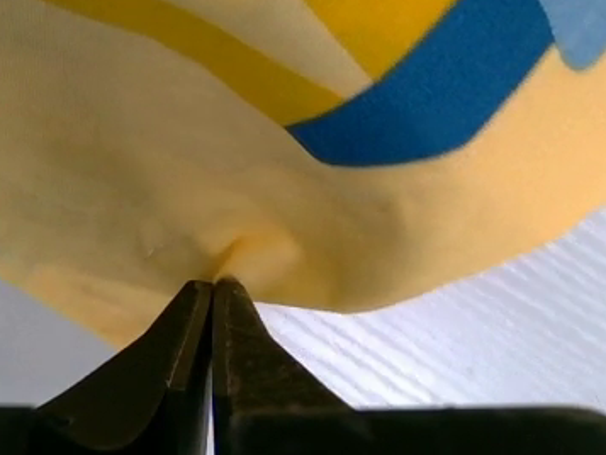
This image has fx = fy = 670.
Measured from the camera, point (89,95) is 0.129 m away.
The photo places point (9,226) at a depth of 0.142 m.
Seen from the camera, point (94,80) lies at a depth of 0.128 m.
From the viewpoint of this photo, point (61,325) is 0.155 m away.
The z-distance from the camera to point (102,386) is 0.084 m.
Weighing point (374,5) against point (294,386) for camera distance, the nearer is point (294,386).
